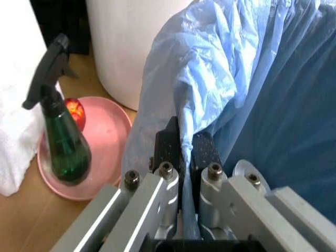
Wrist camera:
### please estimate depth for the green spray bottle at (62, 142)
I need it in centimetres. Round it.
30 centimetres

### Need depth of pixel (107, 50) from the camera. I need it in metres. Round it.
0.41 metres

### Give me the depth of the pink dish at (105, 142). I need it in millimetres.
431 millimetres

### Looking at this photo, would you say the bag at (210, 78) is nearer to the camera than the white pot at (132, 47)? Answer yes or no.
yes

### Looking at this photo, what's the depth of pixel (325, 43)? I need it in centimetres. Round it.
17 centimetres

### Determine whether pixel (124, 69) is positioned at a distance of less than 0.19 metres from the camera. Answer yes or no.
no

